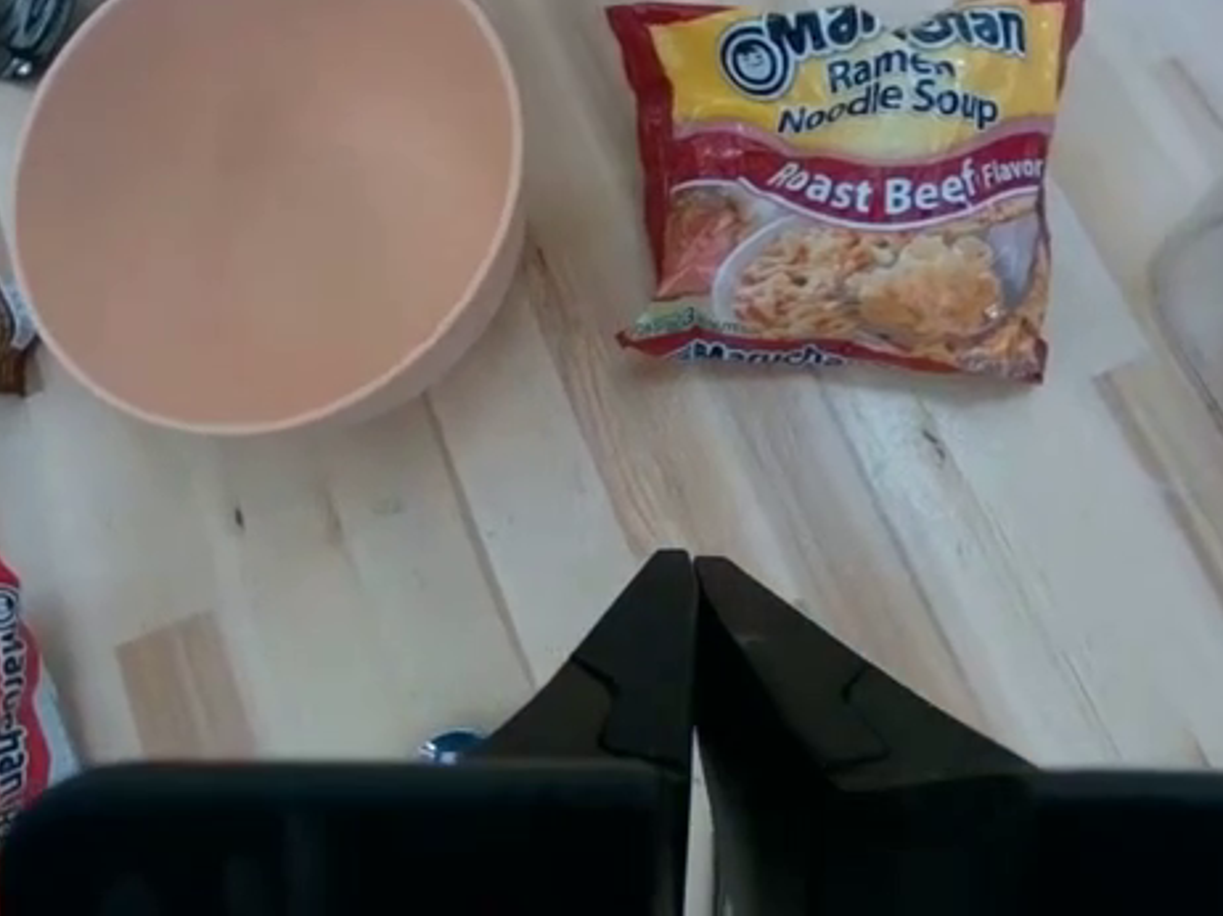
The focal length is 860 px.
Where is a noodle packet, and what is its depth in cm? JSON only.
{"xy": [845, 131], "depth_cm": 23.1}
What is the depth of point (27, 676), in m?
0.263
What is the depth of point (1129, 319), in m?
0.269
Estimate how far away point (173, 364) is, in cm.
25.4
